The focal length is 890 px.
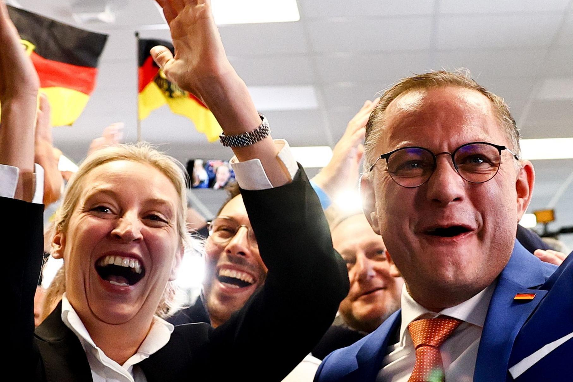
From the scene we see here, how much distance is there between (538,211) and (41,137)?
5248 millimetres

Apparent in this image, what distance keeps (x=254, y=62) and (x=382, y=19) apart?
1.12 meters

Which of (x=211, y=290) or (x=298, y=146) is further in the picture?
(x=298, y=146)

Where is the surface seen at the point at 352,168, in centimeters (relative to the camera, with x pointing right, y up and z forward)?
(23, 8, 311)

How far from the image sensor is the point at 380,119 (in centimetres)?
156

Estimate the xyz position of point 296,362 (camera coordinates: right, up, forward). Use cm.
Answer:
(2, -31, 161)

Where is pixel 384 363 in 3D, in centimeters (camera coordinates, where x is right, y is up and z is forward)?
(17, -30, 152)

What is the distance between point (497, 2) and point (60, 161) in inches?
125

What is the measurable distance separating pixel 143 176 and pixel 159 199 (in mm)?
59

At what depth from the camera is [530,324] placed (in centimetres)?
127

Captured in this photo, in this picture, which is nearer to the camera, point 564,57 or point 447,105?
point 447,105

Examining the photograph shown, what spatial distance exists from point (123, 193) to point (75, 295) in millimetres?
218

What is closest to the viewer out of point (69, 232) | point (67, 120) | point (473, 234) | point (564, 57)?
point (473, 234)

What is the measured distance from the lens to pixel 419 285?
1.44 meters

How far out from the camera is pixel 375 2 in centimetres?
538

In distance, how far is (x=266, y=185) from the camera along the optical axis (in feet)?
5.12

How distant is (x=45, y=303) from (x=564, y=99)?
20.0ft

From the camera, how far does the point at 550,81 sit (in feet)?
22.7

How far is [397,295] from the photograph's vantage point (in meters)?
2.83

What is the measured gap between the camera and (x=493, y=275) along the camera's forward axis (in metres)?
1.43

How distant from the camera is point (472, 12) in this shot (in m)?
5.56

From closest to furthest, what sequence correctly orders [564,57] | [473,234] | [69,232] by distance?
1. [473,234]
2. [69,232]
3. [564,57]

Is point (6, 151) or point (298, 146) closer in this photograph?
point (6, 151)
